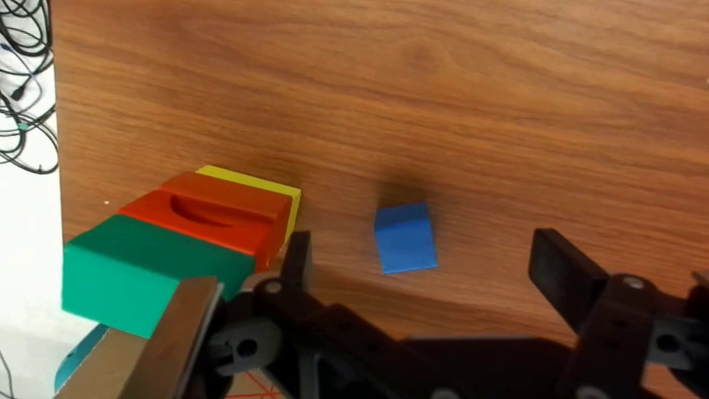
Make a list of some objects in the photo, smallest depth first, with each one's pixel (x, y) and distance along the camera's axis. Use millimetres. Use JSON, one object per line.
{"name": "green block", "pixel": [122, 273], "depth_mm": 141}
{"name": "orange block", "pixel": [243, 219], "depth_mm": 185}
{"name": "blue cube", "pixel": [405, 241], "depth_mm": 219}
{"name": "yellow block", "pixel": [212, 171], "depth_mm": 243}
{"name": "cardboard box", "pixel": [103, 373], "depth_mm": 280}

